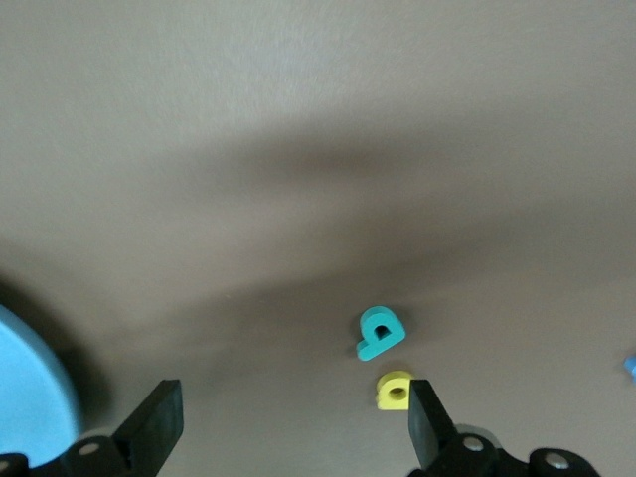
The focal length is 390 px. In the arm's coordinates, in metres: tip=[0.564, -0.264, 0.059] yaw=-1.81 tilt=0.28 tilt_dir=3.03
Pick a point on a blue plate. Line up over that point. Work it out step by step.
Blue plate: pixel (41, 414)
Going straight down, the gripper lands at: (299, 308)
Offset right in the picture ≈ -0.158 m
Offset up in the picture ≈ -0.059 m
Picture right, in the arm's axes = (cos(yaw), sin(yaw)) = (cos(-1.81), sin(-1.81)) = (-0.237, -0.972)
Picture up, in the arm's axes = (-sin(yaw), cos(yaw)) = (0.972, -0.237)
Move = offset right × picture right + offset up × picture up = -0.158 × (-0.237, -0.972) + (-0.059) × (0.972, -0.237) = (-0.020, 0.168) m
Goal = tip + move = (0.564, -0.264) + (-0.020, 0.168) = (0.544, -0.096) m
Length of the move = √((-0.020)² + 0.168²) = 0.169 m
Lined up to begin with (within 0.02 m)? 0.169 ≥ 0.02, so no
